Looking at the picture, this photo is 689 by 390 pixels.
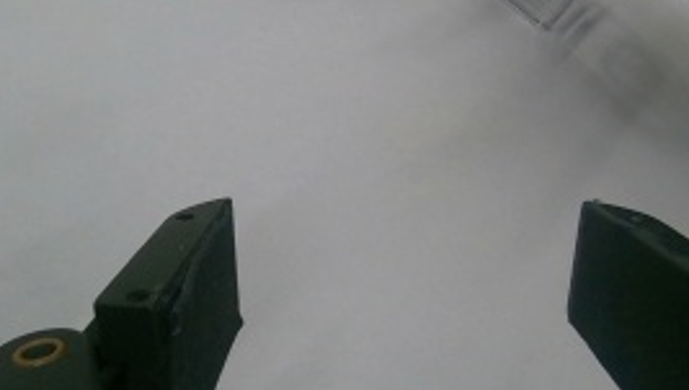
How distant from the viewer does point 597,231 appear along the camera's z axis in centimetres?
10.1

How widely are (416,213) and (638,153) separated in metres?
0.169

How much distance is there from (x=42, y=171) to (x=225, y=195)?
0.060 metres

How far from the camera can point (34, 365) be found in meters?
0.067

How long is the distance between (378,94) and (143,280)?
0.207 m

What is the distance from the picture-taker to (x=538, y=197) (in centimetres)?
26.8

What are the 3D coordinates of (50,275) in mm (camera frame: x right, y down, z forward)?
(-88, 24, 166)

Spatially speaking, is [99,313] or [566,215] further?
[566,215]

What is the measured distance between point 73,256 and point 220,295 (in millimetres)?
100

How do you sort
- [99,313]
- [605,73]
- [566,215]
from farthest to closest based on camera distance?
[605,73] → [566,215] → [99,313]

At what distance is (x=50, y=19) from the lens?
0.224 m

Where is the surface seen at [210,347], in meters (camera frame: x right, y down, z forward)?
(-0.021, 0.024, 0.088)

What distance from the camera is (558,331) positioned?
0.738 ft

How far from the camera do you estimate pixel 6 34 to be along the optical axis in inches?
8.35

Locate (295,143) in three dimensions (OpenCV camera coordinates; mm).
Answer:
(-20, -21, 232)

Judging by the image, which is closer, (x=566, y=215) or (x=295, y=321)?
(x=295, y=321)

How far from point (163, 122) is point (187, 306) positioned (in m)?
0.152

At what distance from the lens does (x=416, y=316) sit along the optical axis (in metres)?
0.205

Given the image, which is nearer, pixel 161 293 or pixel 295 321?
pixel 161 293

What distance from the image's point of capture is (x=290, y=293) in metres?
0.192

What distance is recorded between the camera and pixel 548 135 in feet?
0.985

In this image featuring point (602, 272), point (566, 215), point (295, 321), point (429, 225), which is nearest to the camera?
point (602, 272)

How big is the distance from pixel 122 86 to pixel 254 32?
0.071m
